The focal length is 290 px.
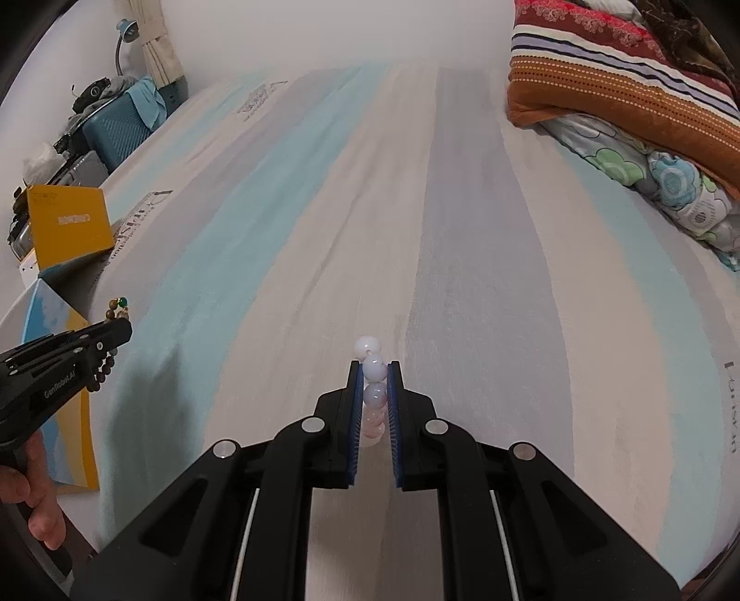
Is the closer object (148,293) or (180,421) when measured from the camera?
(180,421)

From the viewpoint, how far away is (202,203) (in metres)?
0.379

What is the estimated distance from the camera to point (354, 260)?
0.942 feet

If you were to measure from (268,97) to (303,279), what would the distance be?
2.455ft

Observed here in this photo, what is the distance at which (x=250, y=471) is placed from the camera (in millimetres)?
60

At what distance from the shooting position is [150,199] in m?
0.423

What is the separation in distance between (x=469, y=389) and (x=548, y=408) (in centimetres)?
7.3

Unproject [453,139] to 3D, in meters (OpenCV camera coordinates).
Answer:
(0.142, -0.304, 0.459)

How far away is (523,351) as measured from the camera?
223mm

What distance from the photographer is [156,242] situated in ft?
1.092

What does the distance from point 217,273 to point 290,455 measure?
0.285 m

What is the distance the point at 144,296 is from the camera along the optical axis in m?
0.273

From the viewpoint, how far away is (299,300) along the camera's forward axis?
0.261 meters

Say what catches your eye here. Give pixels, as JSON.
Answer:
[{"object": "folded orange-and-red striped blanket", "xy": [625, 88]}, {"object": "pale pink bead bracelet", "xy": [373, 384]}, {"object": "teal suitcase", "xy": [117, 132]}, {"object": "floral quilt", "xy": [671, 180]}]

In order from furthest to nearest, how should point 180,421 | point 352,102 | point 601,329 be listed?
point 352,102 → point 601,329 → point 180,421

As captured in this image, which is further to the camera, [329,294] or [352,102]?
[352,102]

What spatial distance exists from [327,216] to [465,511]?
1.097 feet

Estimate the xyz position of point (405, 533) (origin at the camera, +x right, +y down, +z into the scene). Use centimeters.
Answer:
(1.9, 16.1, 14.9)
